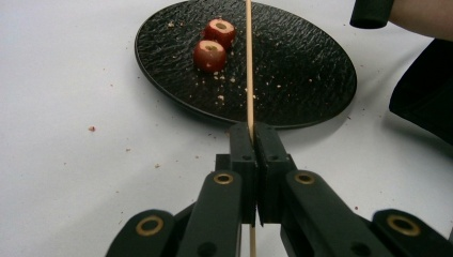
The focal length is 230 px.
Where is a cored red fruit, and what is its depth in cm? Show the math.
Position in the image: (219, 32)
Edges: (207, 25), (233, 38)
Span in pixels = sqrt((233 - 207)**2 + (38 - 25)**2) = 29 px
Real span ~ 2.8 cm
Depth = focal length * real span / span in pixels = 230 * 2.8 / 29 = 22.2 cm
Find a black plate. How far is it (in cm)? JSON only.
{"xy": [303, 75], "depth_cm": 22.5}
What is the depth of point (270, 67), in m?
0.229
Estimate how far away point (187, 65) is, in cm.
20.7
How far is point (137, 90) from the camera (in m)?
0.195
